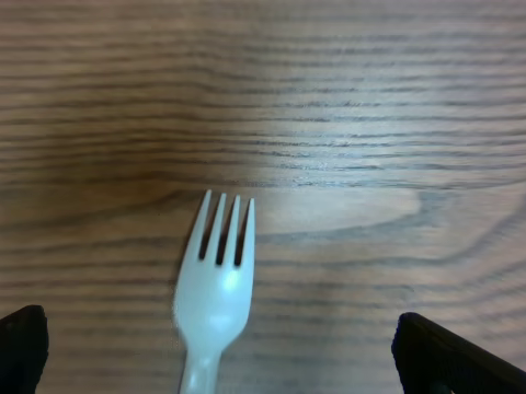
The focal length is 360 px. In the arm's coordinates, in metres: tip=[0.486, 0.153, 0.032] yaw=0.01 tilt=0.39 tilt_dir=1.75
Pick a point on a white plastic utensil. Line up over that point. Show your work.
White plastic utensil: at (215, 286)
Spot straight below the gripper: (225, 291)
Gap right in the image: about -0.003 m
Gap up in the image: about 0.001 m
Image right, in the arm's axes = (cos(yaw), sin(yaw)) = (cos(0.01), sin(0.01)) = (1.000, 0.010)
Image up, in the arm's axes = (-sin(yaw), cos(yaw)) = (-0.010, 1.000)
Move = gap right * image right + gap up * image up = -0.003 * (1.000, 0.010) + 0.001 * (-0.010, 1.000) = (-0.003, 0.001) m
New position = tip + move = (0.486, 0.153) + (-0.003, 0.001) = (0.483, 0.154) m
Length of the move = sqrt((-0.003)^2 + 0.001^2) = 0.003 m
Lined up before moving (within 0.02 m)? 0.003 < 0.02, so yes
